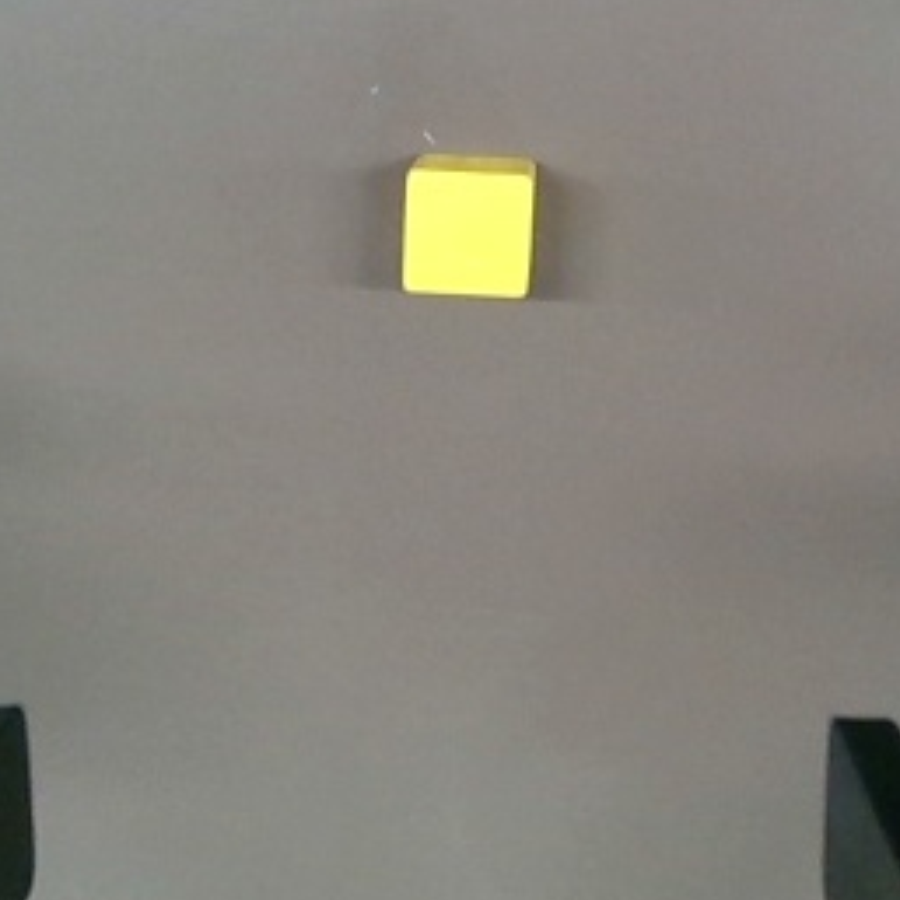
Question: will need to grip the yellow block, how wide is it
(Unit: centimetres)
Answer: around 5 centimetres

